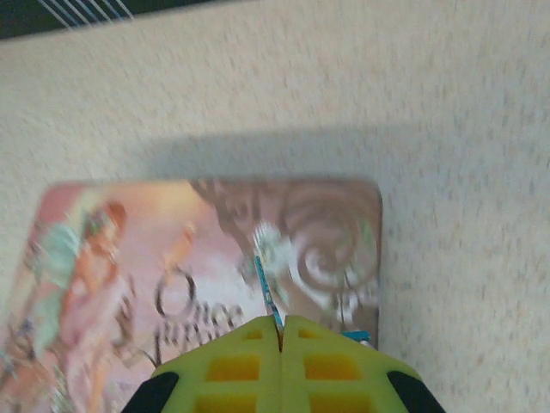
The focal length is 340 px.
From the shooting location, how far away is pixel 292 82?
310 millimetres

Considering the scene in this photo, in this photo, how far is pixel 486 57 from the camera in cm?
25.7

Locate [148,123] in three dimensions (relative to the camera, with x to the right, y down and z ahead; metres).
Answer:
(-0.136, -0.092, 0.357)

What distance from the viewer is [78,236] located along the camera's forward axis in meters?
0.223

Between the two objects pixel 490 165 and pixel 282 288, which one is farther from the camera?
pixel 490 165

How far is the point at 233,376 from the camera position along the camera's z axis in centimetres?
7.4

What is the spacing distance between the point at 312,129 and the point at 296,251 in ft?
0.487

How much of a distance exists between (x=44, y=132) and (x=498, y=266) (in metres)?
0.492

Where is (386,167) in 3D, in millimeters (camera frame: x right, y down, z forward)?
(84, -33, 257)

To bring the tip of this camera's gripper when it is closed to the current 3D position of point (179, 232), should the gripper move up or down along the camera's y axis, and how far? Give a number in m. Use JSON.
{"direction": "up", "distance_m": 0.021}

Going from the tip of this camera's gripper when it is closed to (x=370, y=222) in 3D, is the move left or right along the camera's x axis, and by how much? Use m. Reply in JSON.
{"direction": "right", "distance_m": 0.045}

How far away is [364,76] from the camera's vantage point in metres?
0.287

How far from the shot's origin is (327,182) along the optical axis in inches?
7.03

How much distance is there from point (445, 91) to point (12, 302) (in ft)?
1.141

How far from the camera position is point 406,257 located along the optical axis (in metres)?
0.234

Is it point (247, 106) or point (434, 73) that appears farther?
point (247, 106)

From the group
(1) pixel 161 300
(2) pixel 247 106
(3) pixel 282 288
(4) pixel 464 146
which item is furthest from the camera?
(2) pixel 247 106

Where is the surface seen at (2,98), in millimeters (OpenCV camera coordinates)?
(-384, -156, 467)

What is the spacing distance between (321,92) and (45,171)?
0.330 meters

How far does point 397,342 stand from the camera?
0.220m

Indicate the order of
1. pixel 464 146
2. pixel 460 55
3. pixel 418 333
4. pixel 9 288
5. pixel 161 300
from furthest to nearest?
pixel 9 288 → pixel 460 55 → pixel 464 146 → pixel 418 333 → pixel 161 300

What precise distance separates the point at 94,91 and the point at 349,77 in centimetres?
30.5

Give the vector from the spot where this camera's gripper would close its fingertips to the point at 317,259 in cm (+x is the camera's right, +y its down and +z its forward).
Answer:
(1.9, -1.0, 7.4)

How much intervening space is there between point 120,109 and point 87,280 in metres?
0.236

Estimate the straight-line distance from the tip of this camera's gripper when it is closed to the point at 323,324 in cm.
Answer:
7.0

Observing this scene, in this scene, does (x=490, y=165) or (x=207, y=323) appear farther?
(x=490, y=165)

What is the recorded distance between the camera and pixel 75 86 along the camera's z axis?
419mm
